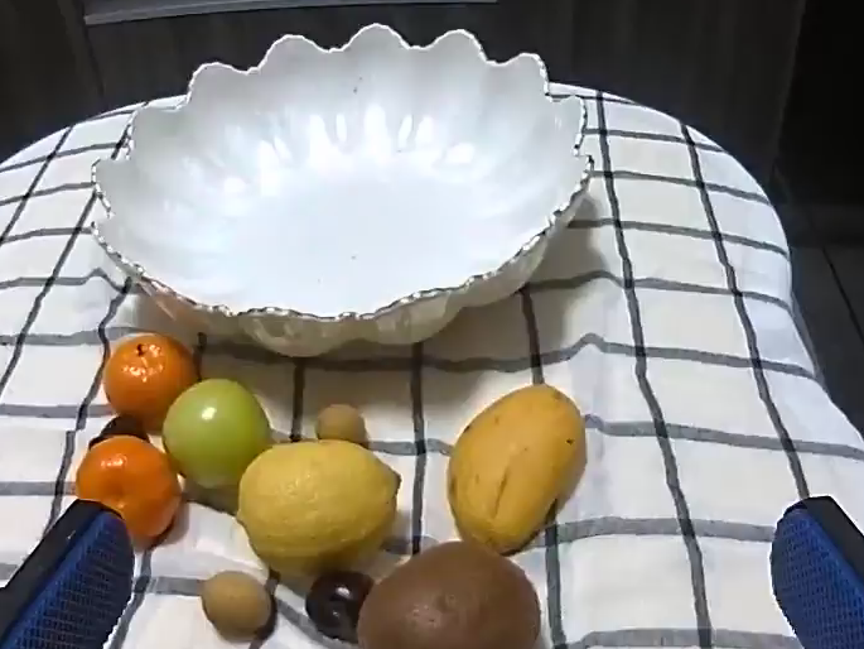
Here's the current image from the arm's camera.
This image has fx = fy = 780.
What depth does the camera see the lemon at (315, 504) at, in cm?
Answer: approx. 28.2 centimetres
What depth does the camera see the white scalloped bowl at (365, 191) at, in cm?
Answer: approx. 50.1 centimetres
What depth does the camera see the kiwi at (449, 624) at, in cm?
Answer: approx. 23.9 centimetres
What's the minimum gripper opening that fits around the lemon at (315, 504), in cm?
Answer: approx. 6.2 centimetres
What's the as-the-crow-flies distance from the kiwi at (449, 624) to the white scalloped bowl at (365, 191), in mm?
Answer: approx. 317 millimetres
